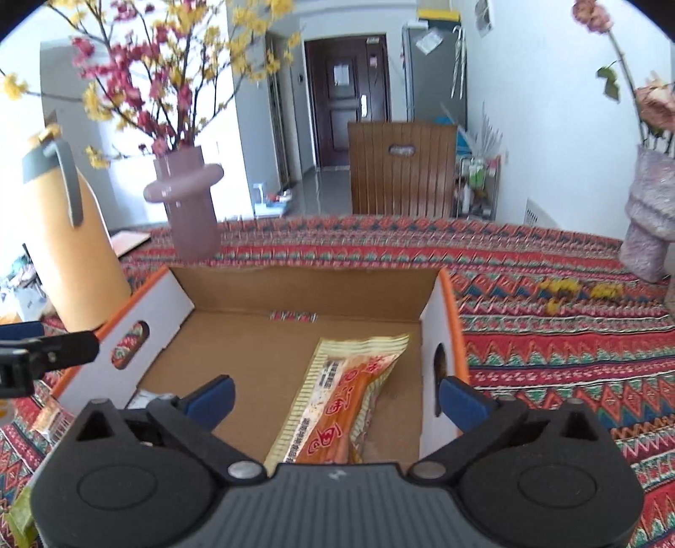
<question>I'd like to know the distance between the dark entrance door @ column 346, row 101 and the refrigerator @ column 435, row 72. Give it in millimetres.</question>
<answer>2088</answer>
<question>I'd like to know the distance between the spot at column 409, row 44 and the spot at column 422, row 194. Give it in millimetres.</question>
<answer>2190</answer>
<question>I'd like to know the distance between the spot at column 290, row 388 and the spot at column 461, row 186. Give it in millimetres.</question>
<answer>1901</answer>
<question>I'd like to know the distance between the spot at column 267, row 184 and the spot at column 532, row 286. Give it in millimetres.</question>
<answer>3106</answer>
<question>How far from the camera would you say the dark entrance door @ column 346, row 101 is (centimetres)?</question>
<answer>390.1</answer>
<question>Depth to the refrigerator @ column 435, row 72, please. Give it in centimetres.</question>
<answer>215.8</answer>
